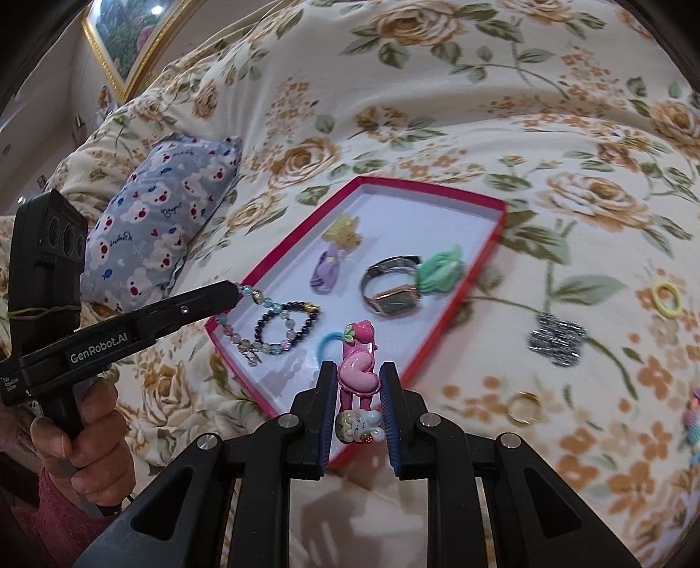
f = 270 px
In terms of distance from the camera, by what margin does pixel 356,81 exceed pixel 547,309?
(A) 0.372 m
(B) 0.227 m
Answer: B
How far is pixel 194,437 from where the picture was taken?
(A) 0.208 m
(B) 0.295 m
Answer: A
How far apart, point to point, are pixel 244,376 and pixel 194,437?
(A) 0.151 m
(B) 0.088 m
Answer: B
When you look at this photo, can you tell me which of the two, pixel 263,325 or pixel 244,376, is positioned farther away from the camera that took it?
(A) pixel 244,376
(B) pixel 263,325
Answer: B
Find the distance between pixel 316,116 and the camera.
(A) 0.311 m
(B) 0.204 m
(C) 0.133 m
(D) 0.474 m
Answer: D
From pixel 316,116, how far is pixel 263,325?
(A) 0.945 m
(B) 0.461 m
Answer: B
